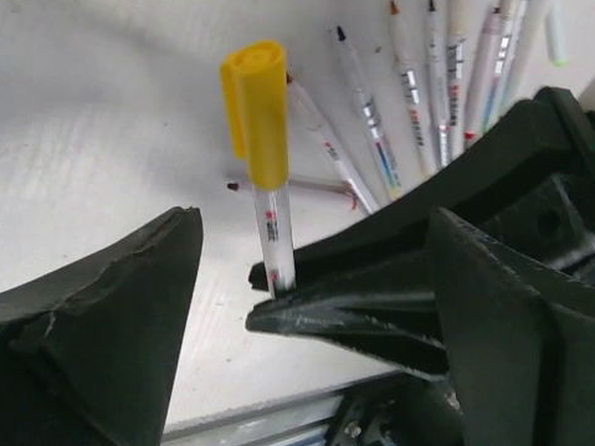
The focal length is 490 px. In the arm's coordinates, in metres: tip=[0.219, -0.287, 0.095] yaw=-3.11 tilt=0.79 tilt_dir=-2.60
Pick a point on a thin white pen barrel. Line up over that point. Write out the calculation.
Thin white pen barrel: pixel (271, 204)
Going straight down, the gripper lands at: (190, 133)
Gap right in the image: about -0.016 m, after correcting for the viewing angle (in raw pixels, the point is right of the landing spot)
Gap up in the image: about 0.013 m, after correcting for the viewing angle (in raw pixels, the point is below the landing spot)
Image right, in the arm's axes = (cos(yaw), sin(yaw)) = (cos(-3.11), sin(-3.11)) = (-1.000, -0.032)
Image up, in the arm's axes = (-sin(yaw), cos(yaw)) = (0.032, -1.000)
Move = gap right * image right + gap up * image up = -0.016 * (-1.000, -0.032) + 0.013 * (0.032, -1.000) = (0.016, -0.012) m
New position = tip + move = (0.219, -0.287) + (0.016, -0.012) = (0.235, -0.299) m
Distance to move = sqrt(0.016^2 + (-0.012)^2) = 0.02000 m
Lined up before the move (within 0.02 m)? 0.02000 >= 0.02, so no
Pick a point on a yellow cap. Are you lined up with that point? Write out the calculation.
Yellow cap: pixel (255, 70)
Going straight down, the gripper lands at: (190, 133)
Gap right in the image: about -0.024 m, after correcting for the viewing angle (in raw pixels, the point is right of the landing spot)
Gap up in the image: about 0.057 m
Image right, in the arm's axes = (cos(yaw), sin(yaw)) = (cos(-3.11), sin(-3.11)) = (-1.000, -0.032)
Image up, in the arm's axes = (-sin(yaw), cos(yaw)) = (0.032, -1.000)
Move = gap right * image right + gap up * image up = -0.024 * (-1.000, -0.032) + 0.057 * (0.032, -1.000) = (0.026, -0.056) m
New position = tip + move = (0.219, -0.287) + (0.026, -0.056) = (0.245, -0.343) m
Distance to move = sqrt(0.026^2 + (-0.056)^2) = 0.062 m
Lined up (within 0.02 m)? 0.062 >= 0.02, so no
